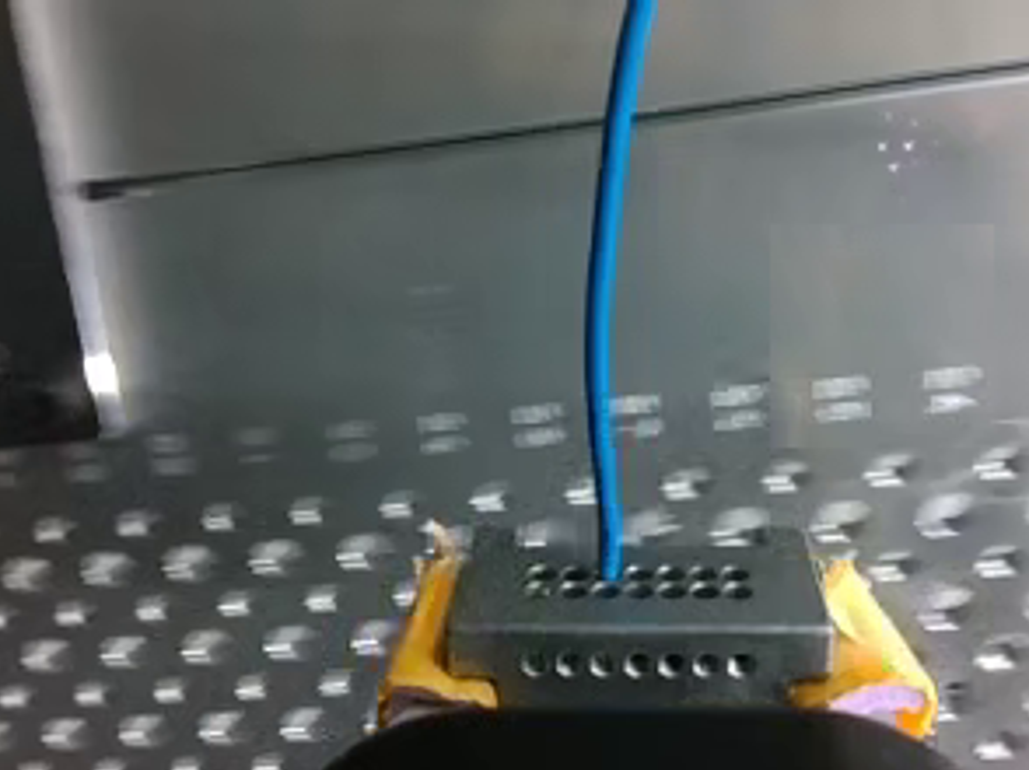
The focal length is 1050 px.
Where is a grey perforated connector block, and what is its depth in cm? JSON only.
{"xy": [705, 631], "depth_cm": 11.0}
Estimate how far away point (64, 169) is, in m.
0.208
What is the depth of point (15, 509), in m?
0.232
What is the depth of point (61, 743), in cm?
24.8
